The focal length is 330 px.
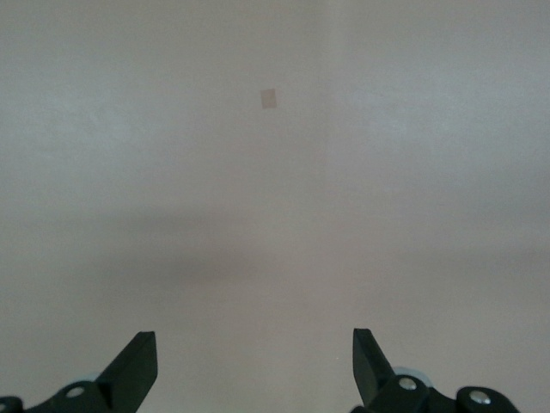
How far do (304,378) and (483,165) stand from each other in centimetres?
48.7

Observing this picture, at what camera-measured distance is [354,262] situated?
578mm

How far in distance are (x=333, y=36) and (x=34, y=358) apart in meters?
0.791

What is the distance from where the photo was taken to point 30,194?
57.8cm

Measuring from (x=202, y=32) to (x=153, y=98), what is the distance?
0.131 meters

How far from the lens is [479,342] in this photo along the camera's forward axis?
1.947 ft

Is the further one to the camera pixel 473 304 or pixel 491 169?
pixel 473 304

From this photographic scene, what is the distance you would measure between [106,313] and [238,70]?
0.493 m

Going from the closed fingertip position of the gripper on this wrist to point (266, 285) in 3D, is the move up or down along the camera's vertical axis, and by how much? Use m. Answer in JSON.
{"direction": "down", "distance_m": 0.071}

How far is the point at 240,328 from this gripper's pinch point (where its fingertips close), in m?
0.472

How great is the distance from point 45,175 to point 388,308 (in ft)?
2.116

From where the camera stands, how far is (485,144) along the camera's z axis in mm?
535

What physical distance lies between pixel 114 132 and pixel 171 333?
371 millimetres

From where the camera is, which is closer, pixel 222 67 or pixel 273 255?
pixel 222 67

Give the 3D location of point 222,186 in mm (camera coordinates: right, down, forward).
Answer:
(-94, -40, 564)

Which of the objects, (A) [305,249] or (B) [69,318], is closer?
(A) [305,249]

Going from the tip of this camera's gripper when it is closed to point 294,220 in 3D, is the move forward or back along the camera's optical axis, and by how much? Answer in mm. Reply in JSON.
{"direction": "forward", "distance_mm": 405}

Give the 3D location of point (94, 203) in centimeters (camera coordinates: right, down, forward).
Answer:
(-31.9, -1.2, 57.7)

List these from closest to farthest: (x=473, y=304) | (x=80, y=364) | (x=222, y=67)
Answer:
(x=222, y=67), (x=473, y=304), (x=80, y=364)

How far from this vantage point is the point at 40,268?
0.601 meters

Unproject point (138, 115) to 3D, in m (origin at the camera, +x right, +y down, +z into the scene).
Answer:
(-0.230, -0.156, 0.549)

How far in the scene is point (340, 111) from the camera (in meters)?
0.536

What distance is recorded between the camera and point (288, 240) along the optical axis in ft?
1.890

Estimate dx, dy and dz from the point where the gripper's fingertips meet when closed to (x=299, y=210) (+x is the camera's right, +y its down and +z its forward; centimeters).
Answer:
(4.7, -6.2, 40.2)

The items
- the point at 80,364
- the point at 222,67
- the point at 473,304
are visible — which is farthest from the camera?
the point at 80,364

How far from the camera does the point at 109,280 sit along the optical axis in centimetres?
60.1

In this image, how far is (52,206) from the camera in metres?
0.581
